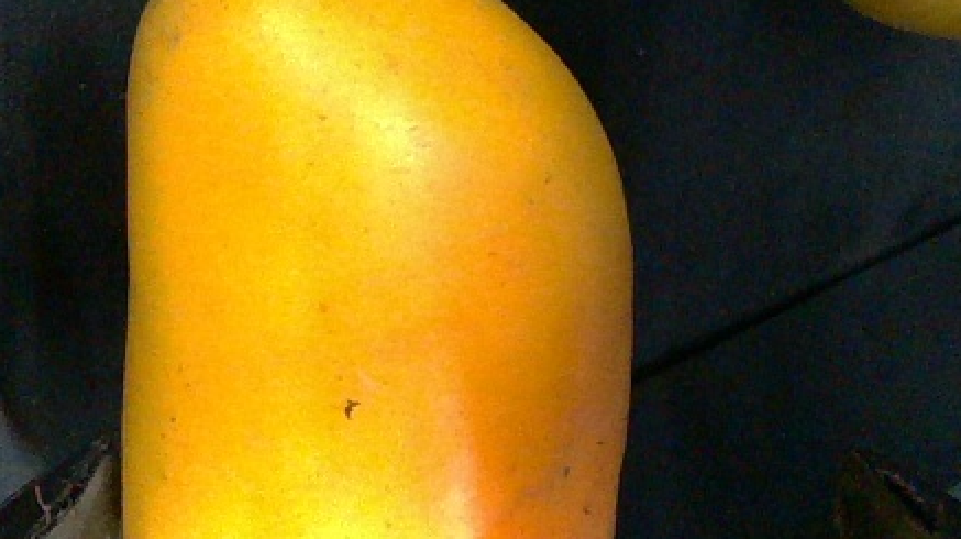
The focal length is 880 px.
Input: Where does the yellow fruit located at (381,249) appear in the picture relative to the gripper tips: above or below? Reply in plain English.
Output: In the picture, the yellow fruit located at (381,249) is above the gripper tips.
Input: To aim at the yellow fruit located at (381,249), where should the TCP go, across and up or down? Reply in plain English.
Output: Jog 10 mm to the left and 32 mm up.
